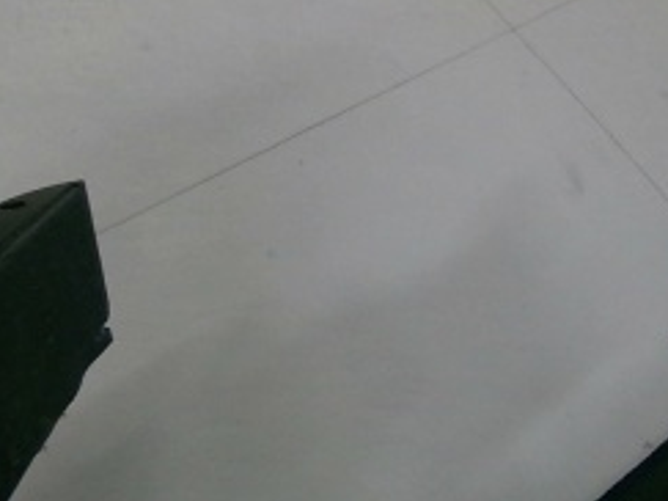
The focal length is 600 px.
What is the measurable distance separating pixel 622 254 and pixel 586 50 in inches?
2.55

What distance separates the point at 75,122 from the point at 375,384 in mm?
94

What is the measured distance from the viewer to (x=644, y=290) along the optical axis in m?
0.143

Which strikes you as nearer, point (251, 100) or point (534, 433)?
point (534, 433)

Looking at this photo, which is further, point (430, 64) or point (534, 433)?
point (430, 64)

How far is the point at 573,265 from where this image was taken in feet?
0.473

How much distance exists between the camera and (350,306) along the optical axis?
13.4 centimetres

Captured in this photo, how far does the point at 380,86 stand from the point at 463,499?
0.103 metres

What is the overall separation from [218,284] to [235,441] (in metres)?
0.034

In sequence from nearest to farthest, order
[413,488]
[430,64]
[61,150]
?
[413,488], [61,150], [430,64]

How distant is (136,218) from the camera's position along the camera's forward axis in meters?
0.138

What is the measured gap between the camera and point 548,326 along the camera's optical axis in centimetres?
13.7

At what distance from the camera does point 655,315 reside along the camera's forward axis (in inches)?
5.54

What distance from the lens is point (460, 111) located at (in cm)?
15.9

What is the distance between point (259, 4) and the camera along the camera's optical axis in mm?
167

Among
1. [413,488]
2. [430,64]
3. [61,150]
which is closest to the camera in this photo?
[413,488]

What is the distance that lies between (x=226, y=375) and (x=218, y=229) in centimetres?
3.4

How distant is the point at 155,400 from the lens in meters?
0.123

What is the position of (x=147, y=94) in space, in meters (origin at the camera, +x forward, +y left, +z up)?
(0.152, 0.046, 0.039)

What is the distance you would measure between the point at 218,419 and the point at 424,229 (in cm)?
6.4

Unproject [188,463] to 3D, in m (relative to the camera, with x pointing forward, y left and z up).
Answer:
(0.118, 0.029, -0.042)

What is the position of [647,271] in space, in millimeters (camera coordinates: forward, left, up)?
(145, -78, -5)

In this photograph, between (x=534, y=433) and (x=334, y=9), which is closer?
(x=534, y=433)
